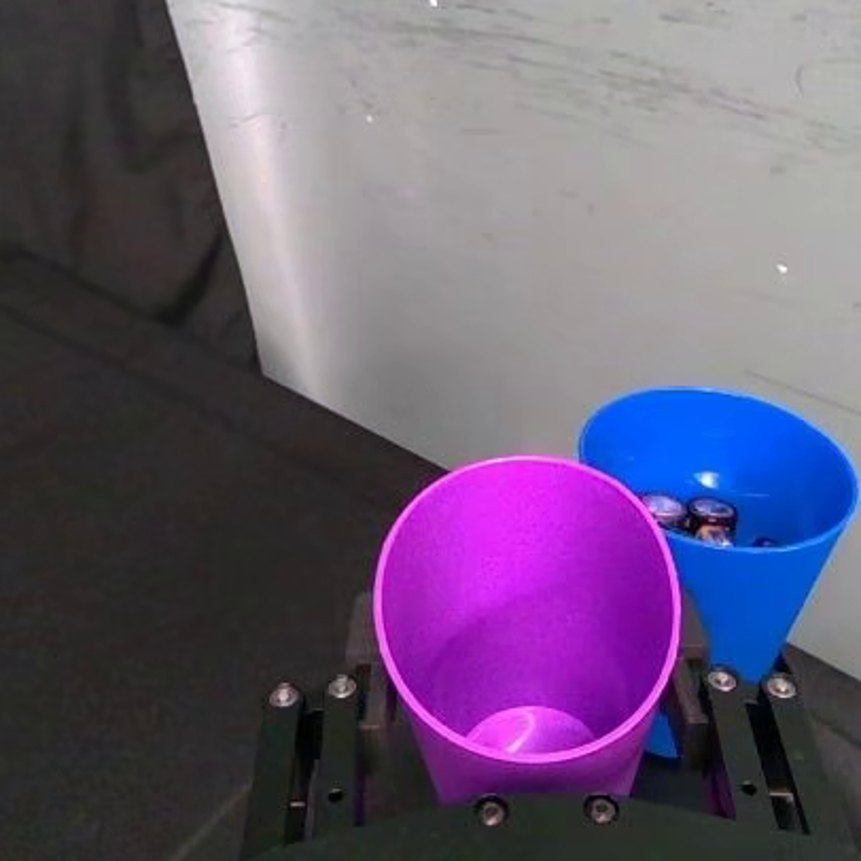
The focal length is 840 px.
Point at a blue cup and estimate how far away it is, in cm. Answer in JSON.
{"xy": [683, 442], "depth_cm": 22.9}
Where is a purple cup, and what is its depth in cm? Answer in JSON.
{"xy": [529, 601], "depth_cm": 17.5}
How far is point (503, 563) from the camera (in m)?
0.171
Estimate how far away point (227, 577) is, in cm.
39.9
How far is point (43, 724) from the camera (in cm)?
33.3
